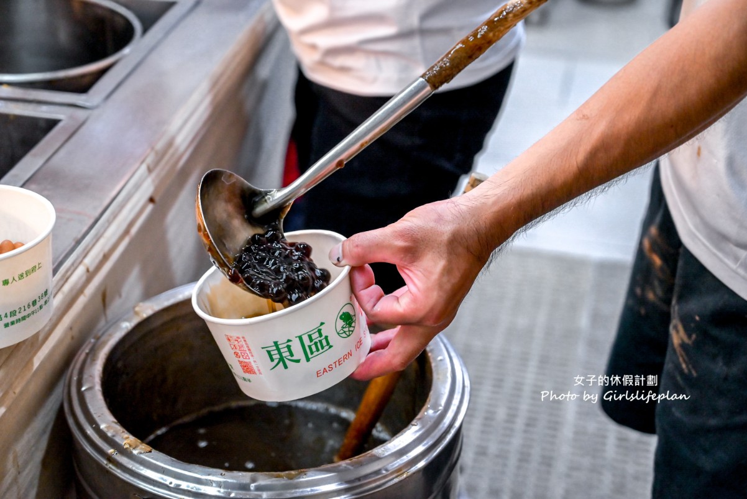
Camera-wise, the spot at (x=233, y=310) or the spot at (x=105, y=141), which is closer?
Answer:
the spot at (x=233, y=310)
Camera-wise, the spot at (x=386, y=32) or the spot at (x=736, y=235), which is closer?
Answer:
the spot at (x=736, y=235)
Tell me the distance from the viewpoint to the white paper cup at (x=288, y=332).
Answer:
about 89.3 cm
